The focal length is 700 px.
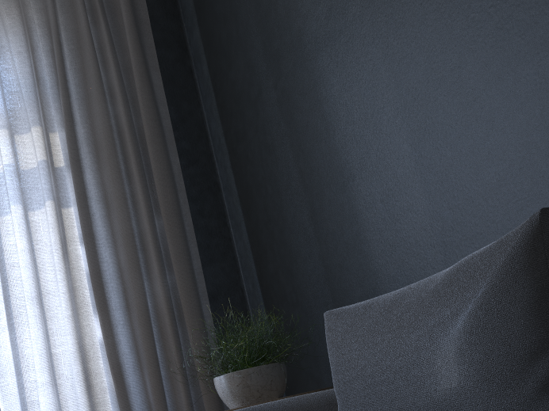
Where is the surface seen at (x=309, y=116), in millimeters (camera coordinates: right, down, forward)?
(119, -311, 2490)

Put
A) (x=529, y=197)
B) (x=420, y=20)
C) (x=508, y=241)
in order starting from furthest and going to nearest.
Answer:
(x=420, y=20) → (x=529, y=197) → (x=508, y=241)

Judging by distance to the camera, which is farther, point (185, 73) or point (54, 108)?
point (185, 73)

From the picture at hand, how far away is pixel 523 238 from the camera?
1.13 meters

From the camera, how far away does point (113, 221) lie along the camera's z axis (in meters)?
3.03

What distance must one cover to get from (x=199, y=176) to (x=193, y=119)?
31cm

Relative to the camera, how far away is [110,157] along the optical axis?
3082 millimetres

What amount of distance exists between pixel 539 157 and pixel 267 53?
4.77 feet

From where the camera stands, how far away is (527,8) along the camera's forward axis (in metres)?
1.51

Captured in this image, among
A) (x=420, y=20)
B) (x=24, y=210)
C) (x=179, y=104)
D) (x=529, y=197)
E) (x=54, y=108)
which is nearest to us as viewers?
(x=529, y=197)

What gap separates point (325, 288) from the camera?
252 centimetres

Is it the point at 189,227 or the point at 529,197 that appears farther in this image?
the point at 189,227

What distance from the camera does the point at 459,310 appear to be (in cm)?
121

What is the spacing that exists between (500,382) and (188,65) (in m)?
2.81

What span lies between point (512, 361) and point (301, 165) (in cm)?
156

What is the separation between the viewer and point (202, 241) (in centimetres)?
332

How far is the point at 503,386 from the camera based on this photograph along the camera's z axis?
1120mm

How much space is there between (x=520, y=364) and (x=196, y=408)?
2.01 m

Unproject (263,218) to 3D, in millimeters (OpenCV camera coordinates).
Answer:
(-46, 58, 2995)

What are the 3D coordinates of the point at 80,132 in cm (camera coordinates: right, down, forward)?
(-86, -32, 311)

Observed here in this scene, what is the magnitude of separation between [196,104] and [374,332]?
90.3 inches

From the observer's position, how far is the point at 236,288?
130 inches
